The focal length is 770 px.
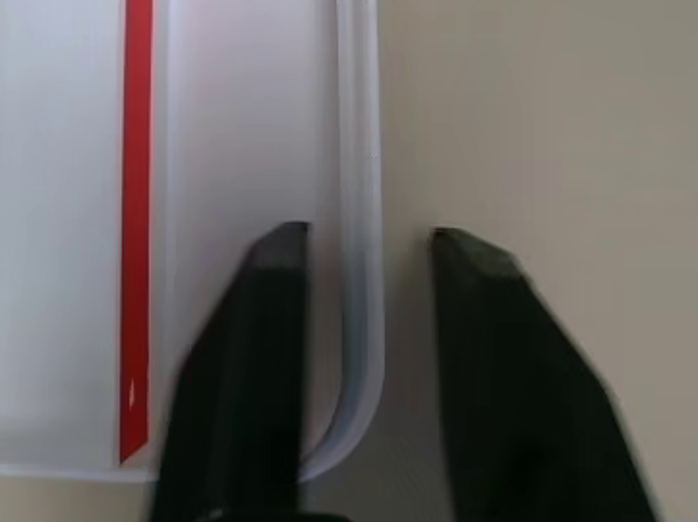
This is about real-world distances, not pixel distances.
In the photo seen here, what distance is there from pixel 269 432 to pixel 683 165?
0.265 ft

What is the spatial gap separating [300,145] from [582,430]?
0.224 feet

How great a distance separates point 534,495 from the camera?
72 mm

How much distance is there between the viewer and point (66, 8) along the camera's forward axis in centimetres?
13.1

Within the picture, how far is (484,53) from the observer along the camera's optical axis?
12.7cm

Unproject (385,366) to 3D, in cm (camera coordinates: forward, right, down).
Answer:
(12.0, 0.6, 1.6)

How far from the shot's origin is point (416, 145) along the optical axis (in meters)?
0.13

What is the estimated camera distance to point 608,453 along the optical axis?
7.6 centimetres

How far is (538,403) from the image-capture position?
82 mm

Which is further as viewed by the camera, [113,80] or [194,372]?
[113,80]

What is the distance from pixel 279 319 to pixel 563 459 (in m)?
0.04

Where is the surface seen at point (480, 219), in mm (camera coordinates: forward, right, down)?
(124, 21, -7)

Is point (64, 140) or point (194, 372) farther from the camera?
point (64, 140)

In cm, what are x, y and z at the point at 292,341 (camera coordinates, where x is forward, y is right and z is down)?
(8.9, -0.7, 0.9)

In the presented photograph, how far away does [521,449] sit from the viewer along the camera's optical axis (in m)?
0.08

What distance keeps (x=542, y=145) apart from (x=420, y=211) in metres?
0.02

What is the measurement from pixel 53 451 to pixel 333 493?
45 mm

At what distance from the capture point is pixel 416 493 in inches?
4.71

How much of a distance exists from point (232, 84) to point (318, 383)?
0.171ft

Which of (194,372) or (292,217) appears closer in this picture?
(194,372)

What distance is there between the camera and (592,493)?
0.07 m
